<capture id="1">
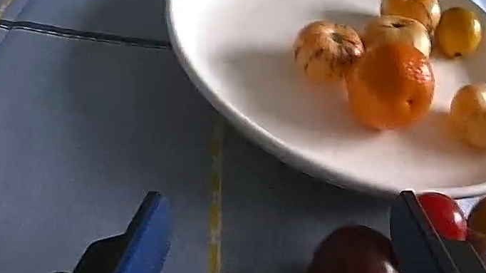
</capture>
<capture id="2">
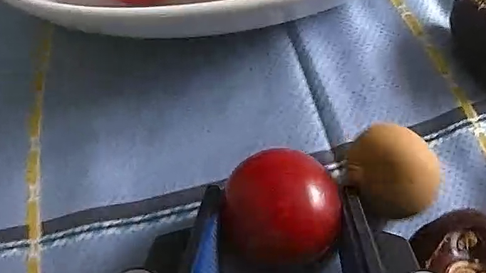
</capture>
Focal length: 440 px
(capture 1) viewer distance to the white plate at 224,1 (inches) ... 11.3
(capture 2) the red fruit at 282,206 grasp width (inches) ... 1.1
